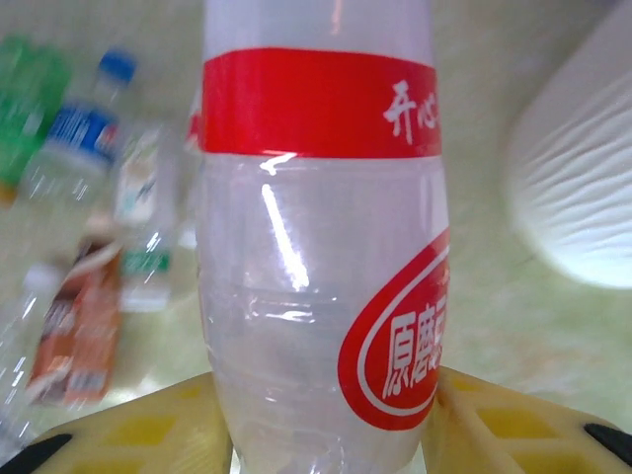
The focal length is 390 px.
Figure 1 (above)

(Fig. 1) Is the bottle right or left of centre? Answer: Left
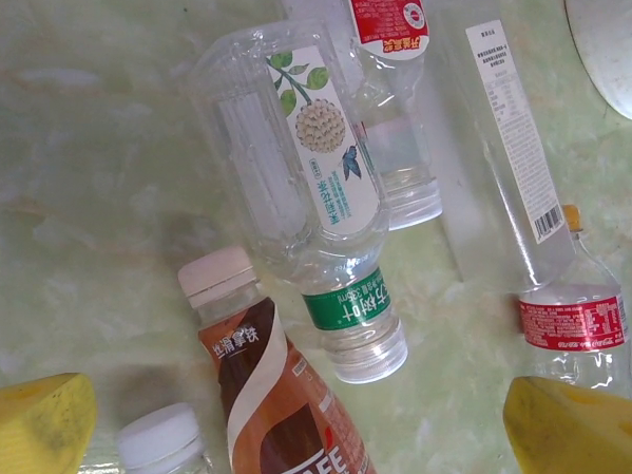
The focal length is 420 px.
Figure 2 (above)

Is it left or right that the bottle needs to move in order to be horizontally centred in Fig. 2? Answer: Left
